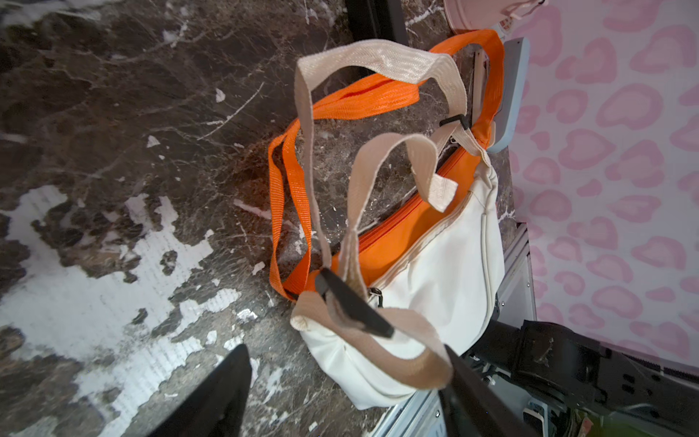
Operator: Would the gripper have to move left or right to meet the cream strap at (377, 64)?
Robot: right
Operator: Tell me the along-axis distance from the gripper's tips to the cream strap at (377, 64). (in inches) Just the number.
Robot: 5.7
Operator: Robot, how far up or down in your own frame do you need to shift to line up with the cream strap at (377, 64)? (in inches)
Robot: up: 4.0
